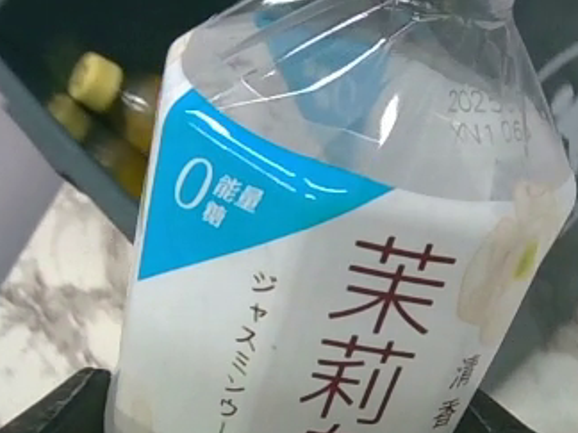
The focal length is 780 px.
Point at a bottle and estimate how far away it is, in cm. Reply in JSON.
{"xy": [325, 319], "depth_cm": 9.0}
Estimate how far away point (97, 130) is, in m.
0.419
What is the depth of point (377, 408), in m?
0.099
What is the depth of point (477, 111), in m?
0.091
